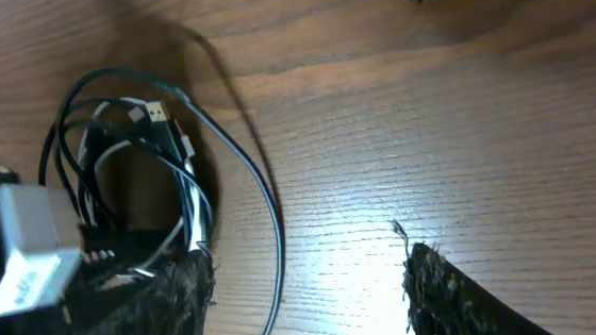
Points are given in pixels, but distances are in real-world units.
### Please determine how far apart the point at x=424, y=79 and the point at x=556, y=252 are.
about 11.1 centimeters

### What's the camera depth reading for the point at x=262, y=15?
about 20.1 centimeters

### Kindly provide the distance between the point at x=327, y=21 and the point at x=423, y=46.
about 5.3 centimeters

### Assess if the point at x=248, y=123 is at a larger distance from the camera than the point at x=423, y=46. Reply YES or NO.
YES

